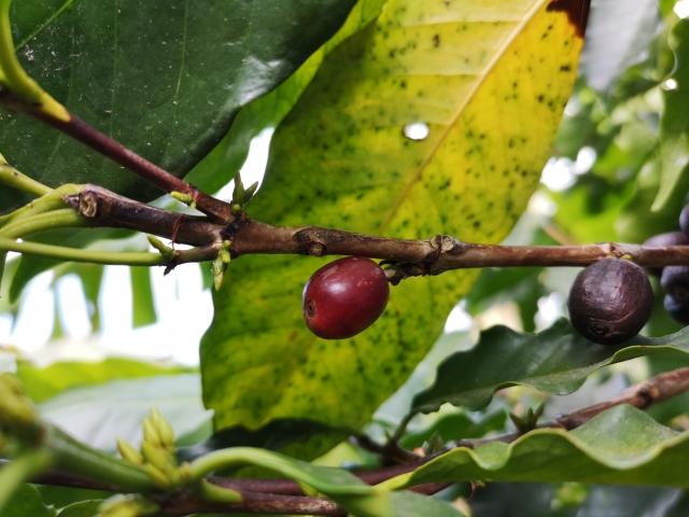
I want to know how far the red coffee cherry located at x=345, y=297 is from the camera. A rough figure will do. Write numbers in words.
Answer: One hundred sixty millimetres
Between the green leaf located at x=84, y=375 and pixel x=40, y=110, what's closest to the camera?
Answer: Pixel x=40, y=110
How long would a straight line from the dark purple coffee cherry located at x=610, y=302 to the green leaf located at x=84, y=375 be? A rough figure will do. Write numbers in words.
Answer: One hundred ninety-six millimetres
